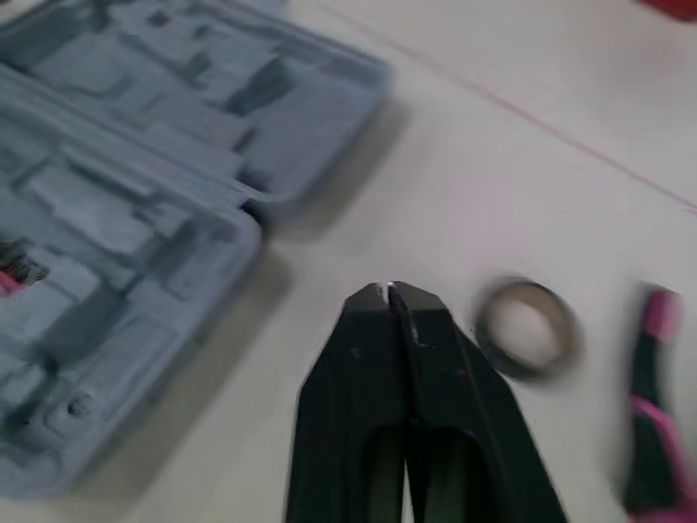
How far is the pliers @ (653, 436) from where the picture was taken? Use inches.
About 6.0 inches
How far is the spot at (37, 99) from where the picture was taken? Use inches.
About 8.5 inches
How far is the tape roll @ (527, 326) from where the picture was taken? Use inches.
About 7.2 inches
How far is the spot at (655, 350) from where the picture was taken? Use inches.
About 6.8 inches
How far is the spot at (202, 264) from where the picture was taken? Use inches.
About 7.2 inches
